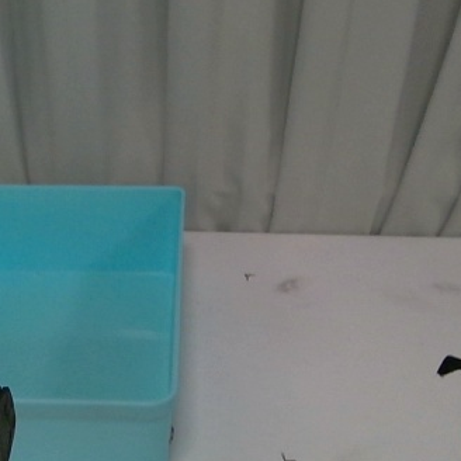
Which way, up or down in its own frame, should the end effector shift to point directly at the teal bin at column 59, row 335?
The gripper should go down.

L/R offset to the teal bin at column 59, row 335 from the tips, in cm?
It comes to 12.1 centimeters left.

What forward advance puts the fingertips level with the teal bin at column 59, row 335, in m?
0.350 meters in the pointing direction.

